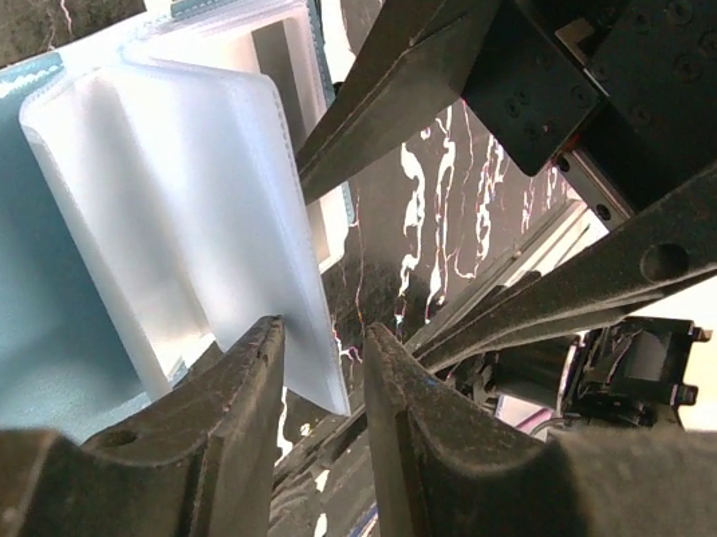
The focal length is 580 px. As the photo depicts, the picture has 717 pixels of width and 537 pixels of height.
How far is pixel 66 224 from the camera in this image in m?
0.137

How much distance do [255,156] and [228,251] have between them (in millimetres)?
31

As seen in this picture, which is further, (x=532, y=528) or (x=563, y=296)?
(x=563, y=296)

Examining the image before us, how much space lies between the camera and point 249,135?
0.114 metres

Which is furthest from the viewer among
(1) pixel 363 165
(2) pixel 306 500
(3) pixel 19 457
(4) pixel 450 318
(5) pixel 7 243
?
(4) pixel 450 318

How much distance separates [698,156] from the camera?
0.449 ft

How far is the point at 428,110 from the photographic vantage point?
18.6 cm

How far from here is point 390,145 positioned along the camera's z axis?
19.0 centimetres

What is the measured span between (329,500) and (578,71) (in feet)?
0.816

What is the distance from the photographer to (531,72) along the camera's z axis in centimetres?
16.7

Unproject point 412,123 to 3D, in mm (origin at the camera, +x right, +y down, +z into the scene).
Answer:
(17, -47, 188)

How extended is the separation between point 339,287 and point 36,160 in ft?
0.522

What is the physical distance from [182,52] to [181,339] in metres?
0.080

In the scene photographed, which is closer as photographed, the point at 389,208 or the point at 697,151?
the point at 697,151

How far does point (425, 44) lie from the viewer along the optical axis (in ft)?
0.486

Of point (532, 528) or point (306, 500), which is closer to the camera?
point (532, 528)

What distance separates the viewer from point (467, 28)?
15.7 centimetres

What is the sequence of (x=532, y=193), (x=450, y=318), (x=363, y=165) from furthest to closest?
(x=532, y=193), (x=450, y=318), (x=363, y=165)

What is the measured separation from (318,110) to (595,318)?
10.8 centimetres

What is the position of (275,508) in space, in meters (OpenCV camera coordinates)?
(-0.039, 0.113, 0.272)

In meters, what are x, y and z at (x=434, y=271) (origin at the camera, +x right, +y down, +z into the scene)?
(0.047, 0.002, 0.362)

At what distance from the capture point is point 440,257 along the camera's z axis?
1.193 ft

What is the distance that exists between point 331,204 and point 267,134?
0.329 feet
